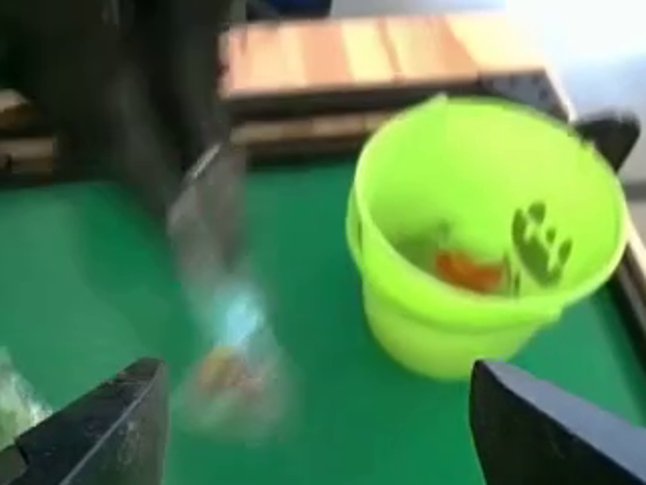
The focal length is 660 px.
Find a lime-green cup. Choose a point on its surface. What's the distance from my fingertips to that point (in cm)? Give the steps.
Where the fingertips would meet: at (340, 399), depth ≈ 10.9 cm
Lime-green cup: at (481, 172), depth ≈ 42.8 cm
Ahead = object depth − fingertip depth = 42.8 − 10.9 = 31.9 cm
Right of the fingertips ≈ 12.4 cm
Down from the fingertips ≈ -9.4 cm
Distance = √(ahead² + right² + down²) = √(31.9² + 12.4² + (-9.4)²) = 35.5 cm
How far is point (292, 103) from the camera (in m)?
0.550
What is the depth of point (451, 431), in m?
0.402
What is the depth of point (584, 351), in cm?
43.3
